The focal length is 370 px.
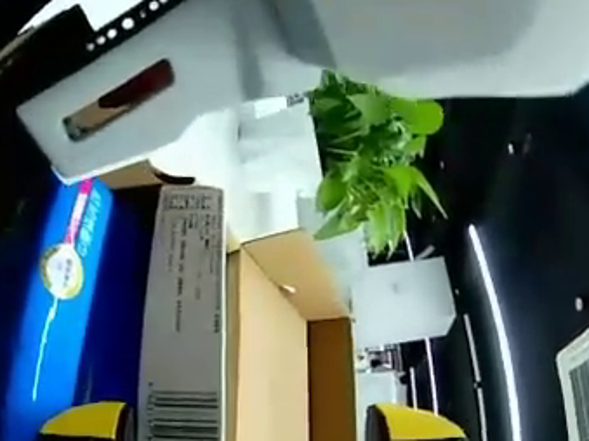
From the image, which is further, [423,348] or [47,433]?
[423,348]

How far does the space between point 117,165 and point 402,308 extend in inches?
223.35

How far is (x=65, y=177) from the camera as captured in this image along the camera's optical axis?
69 millimetres

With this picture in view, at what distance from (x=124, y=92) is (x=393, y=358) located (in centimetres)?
599.4

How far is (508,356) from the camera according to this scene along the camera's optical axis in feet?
11.318

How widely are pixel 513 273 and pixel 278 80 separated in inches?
164.59

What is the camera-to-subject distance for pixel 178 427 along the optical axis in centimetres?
9.5

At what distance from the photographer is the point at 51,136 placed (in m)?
0.062

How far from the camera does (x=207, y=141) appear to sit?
0.452 m

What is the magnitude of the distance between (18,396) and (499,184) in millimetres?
4220

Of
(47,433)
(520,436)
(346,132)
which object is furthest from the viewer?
(520,436)

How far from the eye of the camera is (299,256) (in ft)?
0.747

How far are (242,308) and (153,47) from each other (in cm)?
14.8

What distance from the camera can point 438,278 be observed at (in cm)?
536.7

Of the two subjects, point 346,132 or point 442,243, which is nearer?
point 346,132

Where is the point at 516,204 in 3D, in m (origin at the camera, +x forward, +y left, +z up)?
(3.261, -2.290, 0.199)

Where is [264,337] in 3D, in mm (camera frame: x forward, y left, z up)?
(210, 16, -70)

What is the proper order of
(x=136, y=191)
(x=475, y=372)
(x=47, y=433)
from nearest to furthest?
(x=47, y=433) < (x=136, y=191) < (x=475, y=372)

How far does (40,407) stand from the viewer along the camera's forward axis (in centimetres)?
8.1

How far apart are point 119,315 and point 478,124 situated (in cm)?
439.2

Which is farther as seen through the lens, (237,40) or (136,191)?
(136,191)

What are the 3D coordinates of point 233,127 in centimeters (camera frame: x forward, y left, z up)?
(60.1, 9.9, 15.8)

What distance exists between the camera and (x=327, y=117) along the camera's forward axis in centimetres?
55.5
